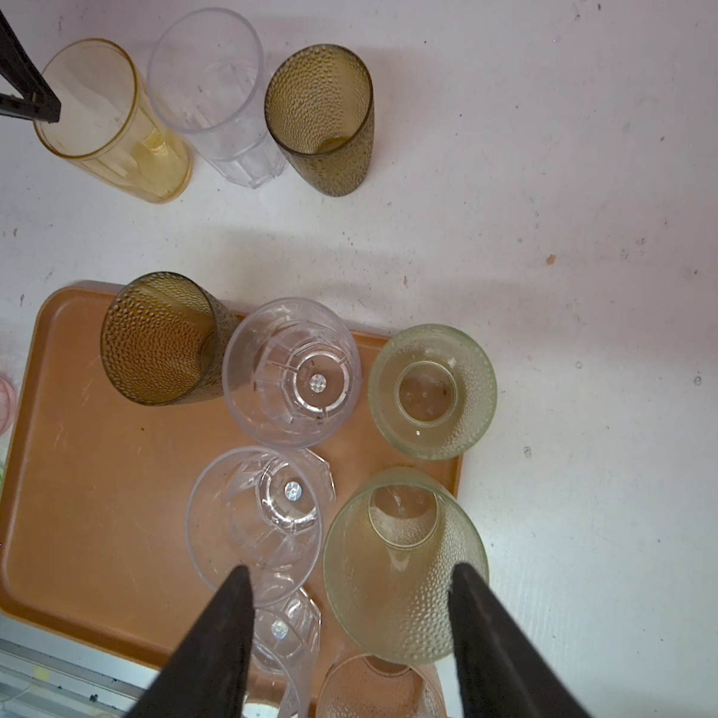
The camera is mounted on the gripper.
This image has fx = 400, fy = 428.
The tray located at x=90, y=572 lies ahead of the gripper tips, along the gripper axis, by 16.9 cm.
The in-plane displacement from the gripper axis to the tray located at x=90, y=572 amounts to 21.2 cm left and 21.7 cm down.
